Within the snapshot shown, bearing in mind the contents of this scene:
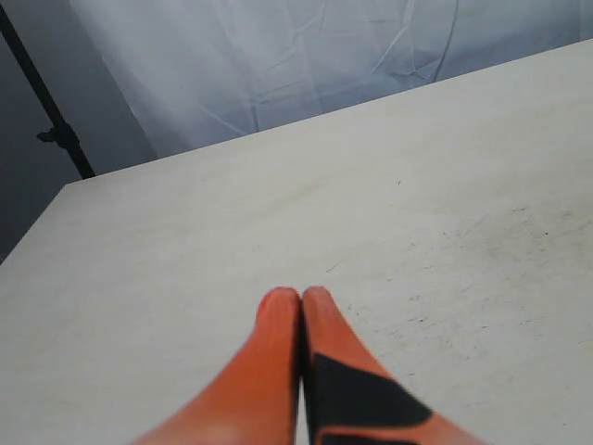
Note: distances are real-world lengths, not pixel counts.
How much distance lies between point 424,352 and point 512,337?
0.056 meters

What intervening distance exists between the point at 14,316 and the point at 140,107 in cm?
38.8

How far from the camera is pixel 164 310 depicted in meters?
0.413

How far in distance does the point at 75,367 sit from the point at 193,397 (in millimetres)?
125

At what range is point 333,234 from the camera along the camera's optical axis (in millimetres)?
438

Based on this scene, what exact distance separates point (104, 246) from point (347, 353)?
51.3 centimetres

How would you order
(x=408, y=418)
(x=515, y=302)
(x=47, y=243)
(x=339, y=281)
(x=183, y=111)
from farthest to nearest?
(x=183, y=111) → (x=47, y=243) → (x=339, y=281) → (x=515, y=302) → (x=408, y=418)

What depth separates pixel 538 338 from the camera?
0.293 meters

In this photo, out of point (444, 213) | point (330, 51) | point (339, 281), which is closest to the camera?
point (339, 281)

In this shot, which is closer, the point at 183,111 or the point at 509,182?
the point at 509,182

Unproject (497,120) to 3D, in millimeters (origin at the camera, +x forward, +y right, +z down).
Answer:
(532, 233, -95)

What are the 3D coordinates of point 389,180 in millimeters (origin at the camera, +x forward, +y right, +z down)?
(488, 101, -23)

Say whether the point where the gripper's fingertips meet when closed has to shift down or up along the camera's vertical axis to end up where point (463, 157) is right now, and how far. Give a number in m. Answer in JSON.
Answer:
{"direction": "up", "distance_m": 0.079}

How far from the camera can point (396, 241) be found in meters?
0.405

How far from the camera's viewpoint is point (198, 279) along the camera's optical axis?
437 millimetres

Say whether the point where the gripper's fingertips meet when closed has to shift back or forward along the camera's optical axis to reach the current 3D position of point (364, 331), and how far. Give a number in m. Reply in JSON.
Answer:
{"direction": "forward", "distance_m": 0.214}

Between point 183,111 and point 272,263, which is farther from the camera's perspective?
point 183,111

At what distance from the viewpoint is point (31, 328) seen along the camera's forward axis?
0.447 m

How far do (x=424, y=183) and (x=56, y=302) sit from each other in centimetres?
39.5

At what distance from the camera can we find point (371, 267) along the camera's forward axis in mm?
386

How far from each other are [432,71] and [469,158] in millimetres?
297

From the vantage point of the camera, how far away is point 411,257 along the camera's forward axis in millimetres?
383

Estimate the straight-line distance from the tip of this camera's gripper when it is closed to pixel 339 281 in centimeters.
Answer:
26.8

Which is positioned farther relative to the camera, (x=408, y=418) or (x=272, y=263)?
(x=272, y=263)

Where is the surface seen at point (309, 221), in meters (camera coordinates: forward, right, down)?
(0.466, 0.014, 0.020)

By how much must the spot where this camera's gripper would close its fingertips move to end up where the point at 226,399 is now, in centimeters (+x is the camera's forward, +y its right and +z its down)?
(-5.0, -1.2, -0.2)

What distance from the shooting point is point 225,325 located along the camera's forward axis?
37.6 cm
